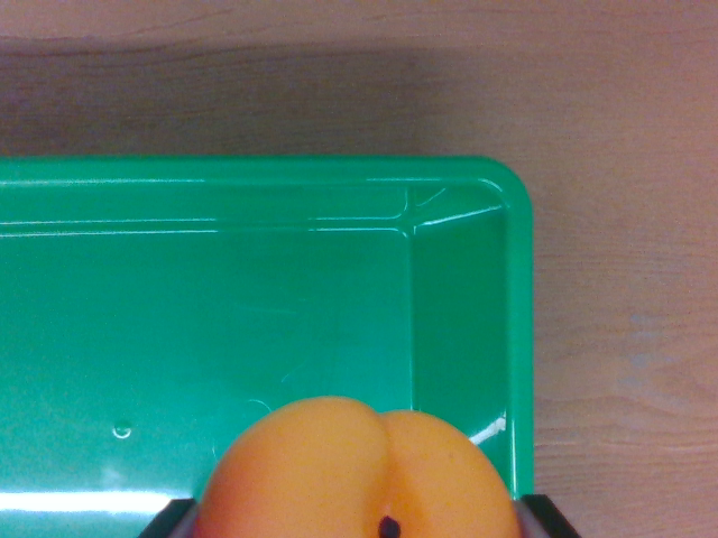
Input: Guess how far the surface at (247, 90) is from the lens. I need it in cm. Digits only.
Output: 39.5
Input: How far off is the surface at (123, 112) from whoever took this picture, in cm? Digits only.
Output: 38.9
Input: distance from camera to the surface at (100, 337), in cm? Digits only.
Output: 39.8
